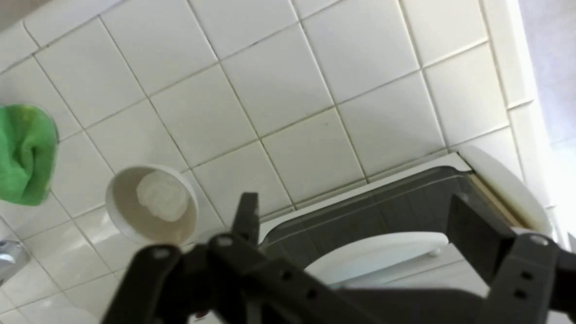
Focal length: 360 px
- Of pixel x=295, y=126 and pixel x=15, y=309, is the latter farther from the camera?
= Yes
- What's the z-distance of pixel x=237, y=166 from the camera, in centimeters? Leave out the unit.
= 50.5
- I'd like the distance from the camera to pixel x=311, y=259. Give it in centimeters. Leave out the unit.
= 39.5
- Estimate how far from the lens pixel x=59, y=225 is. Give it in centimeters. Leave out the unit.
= 57.3
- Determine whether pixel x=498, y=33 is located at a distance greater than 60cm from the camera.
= No
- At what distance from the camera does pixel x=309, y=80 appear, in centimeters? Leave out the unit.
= 45.1
